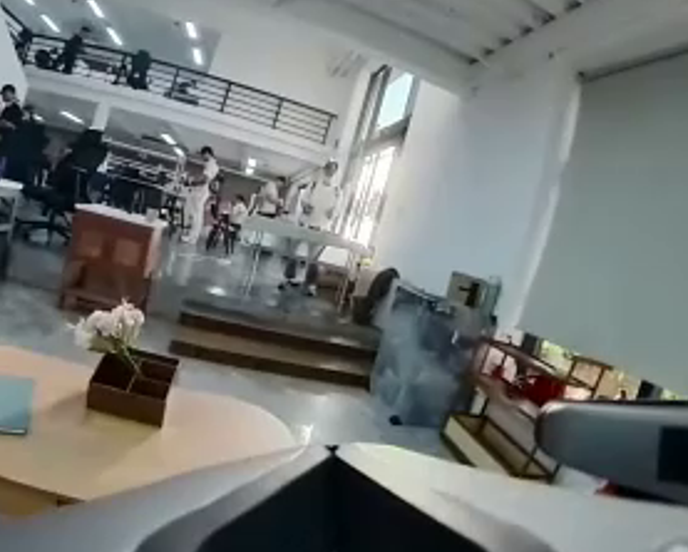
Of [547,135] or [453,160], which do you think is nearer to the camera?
[547,135]

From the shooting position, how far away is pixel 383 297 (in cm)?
338.0

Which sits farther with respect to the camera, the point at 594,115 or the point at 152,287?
the point at 152,287

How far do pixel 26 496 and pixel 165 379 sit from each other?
41.7 cm

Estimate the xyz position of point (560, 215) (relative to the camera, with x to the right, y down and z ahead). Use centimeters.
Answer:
(134.4, -36.6, 214.5)

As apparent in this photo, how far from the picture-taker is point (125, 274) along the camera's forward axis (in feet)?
7.817

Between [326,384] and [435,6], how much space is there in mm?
2823

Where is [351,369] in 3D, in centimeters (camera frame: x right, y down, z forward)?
(5.7, 66.9, 264.5)

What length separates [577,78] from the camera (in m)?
2.116

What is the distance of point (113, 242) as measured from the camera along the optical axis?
7.559 ft

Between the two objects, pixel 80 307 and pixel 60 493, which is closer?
pixel 60 493

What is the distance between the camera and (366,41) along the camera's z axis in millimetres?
2680

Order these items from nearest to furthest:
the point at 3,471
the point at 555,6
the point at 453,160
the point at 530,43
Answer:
the point at 3,471 < the point at 555,6 < the point at 530,43 < the point at 453,160

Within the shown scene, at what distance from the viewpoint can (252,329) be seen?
8.694 feet

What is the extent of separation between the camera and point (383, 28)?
2689 millimetres

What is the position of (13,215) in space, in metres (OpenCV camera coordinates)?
(-2.646, -0.465, 2.348)

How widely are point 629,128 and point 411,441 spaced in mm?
2153

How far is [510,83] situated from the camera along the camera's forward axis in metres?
2.579

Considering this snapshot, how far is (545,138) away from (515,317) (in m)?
1.166

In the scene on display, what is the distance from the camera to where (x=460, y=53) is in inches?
114.22

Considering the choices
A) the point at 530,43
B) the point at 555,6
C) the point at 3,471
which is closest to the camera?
the point at 3,471

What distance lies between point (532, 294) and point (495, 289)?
0.768ft

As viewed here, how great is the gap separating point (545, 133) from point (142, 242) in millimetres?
2793
